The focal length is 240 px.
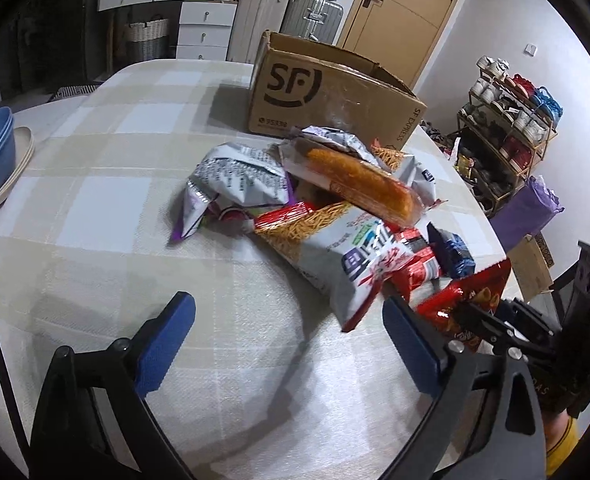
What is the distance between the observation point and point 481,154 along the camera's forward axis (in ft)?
5.33

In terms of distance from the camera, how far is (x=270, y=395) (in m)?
0.13

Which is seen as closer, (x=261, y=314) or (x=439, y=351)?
(x=439, y=351)

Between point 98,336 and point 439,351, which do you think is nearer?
point 439,351

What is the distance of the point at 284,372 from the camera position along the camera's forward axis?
146 mm

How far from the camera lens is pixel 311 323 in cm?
17.2

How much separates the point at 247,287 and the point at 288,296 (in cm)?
3.1

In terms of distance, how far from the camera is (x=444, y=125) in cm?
235.4

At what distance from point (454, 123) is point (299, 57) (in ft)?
9.81

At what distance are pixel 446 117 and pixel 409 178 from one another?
3.10 m

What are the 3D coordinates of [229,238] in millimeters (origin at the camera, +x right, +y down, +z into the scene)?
(-54, -1, 194)

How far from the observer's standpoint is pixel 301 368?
151 millimetres

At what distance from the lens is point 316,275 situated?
0.536 feet

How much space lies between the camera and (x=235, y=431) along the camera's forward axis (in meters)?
0.11

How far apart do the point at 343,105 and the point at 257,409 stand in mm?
309

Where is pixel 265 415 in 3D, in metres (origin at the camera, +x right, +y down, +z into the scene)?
(-0.019, 0.114, 0.125)

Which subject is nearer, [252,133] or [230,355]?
[230,355]

